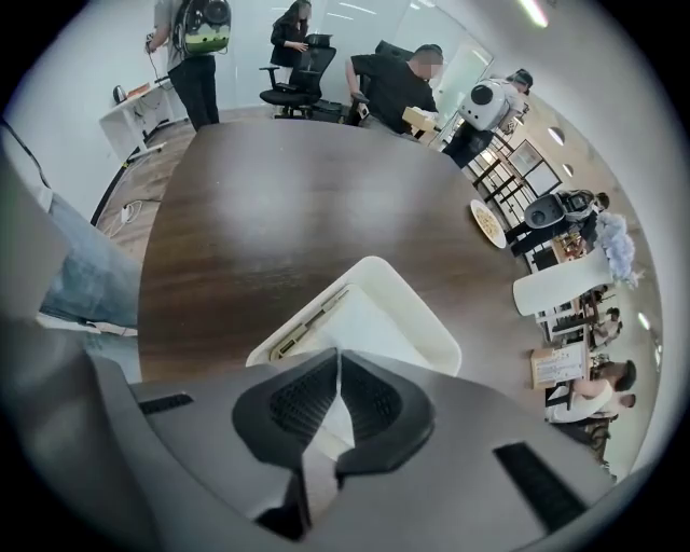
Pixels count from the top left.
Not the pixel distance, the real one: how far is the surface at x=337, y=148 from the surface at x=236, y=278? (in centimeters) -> Somewhere around 32.1 cm.
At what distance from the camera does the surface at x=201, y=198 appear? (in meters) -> The camera is 0.179 m from the surface at x=201, y=198.
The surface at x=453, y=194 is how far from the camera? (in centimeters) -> About 35.4 cm.
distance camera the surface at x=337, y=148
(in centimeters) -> That's 29.7 cm.
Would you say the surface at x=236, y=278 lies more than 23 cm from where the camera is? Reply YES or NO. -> NO
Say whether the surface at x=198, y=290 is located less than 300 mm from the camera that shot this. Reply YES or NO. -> YES
